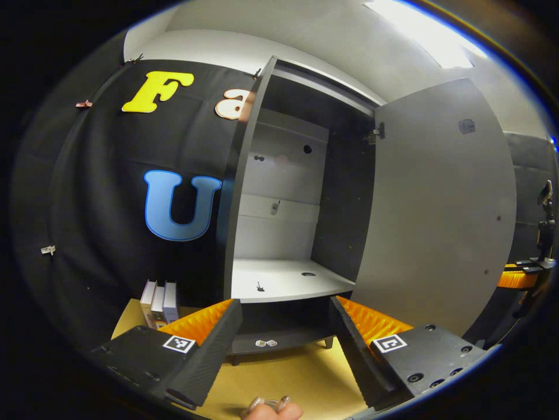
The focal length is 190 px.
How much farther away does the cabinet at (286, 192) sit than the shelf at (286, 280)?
roughly 7.6 in
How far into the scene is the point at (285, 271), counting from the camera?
roughly 21.8 in
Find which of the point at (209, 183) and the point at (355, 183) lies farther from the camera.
the point at (209, 183)
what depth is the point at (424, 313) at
roughly 9.5 in
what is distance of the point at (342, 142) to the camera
roughly 24.8 in
